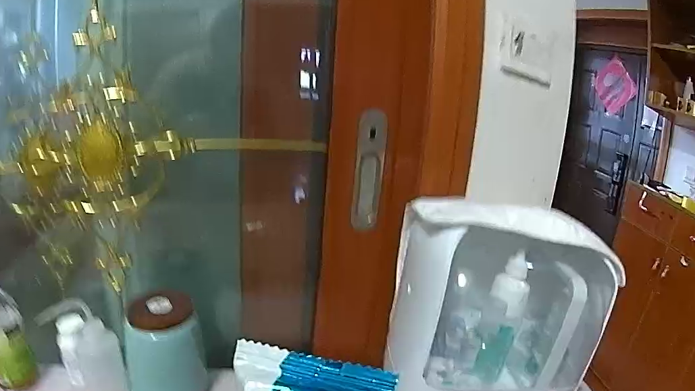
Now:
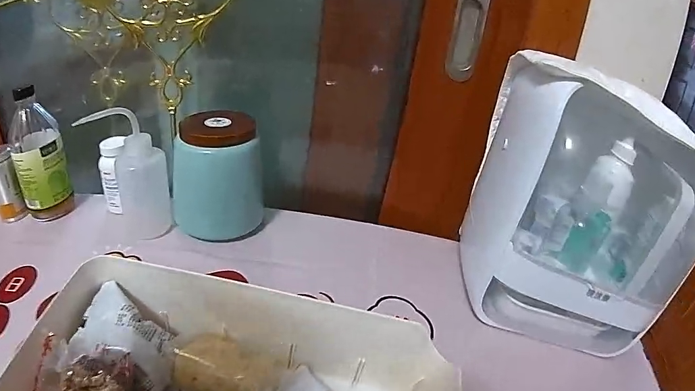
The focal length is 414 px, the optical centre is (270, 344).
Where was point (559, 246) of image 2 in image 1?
[471, 363]
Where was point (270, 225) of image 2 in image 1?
[216, 387]
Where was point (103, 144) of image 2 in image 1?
[60, 325]
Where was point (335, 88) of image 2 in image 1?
[257, 254]
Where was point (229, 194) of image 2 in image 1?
[177, 368]
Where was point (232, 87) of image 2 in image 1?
[168, 259]
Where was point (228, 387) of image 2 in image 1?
out of view
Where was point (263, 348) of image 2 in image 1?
out of view
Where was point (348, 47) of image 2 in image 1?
[265, 215]
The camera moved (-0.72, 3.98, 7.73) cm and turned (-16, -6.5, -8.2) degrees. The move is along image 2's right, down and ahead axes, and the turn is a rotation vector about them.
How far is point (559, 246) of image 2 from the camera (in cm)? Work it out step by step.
Same point in image 1: (471, 363)
Lens distortion: too large to triangulate
Estimated depth ≈ 33.5 cm
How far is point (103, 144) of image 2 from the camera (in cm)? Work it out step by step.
Same point in image 1: (60, 325)
Lens distortion: too large to triangulate
Estimated depth ≈ 45.5 cm
